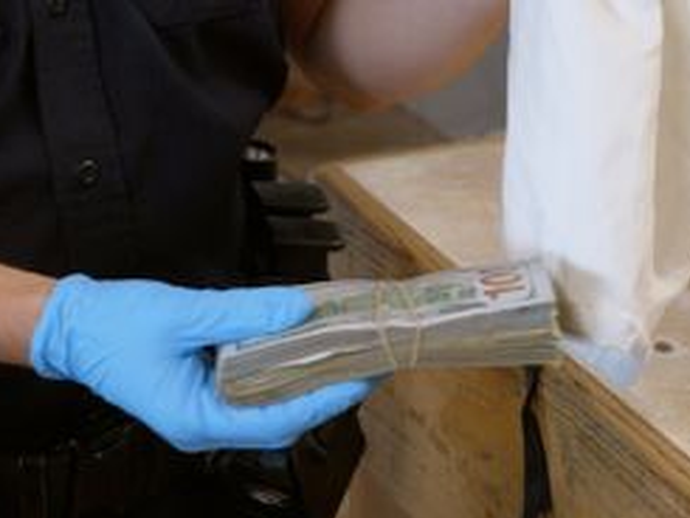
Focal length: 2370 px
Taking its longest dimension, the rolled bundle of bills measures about 6.2 inches.
